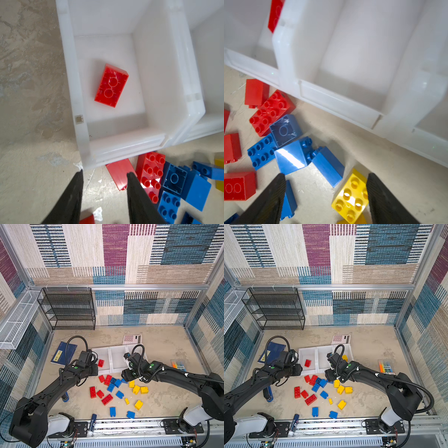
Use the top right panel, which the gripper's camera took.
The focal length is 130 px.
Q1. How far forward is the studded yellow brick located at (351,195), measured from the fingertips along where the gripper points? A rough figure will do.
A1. 3 centimeters

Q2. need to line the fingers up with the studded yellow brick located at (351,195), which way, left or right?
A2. right

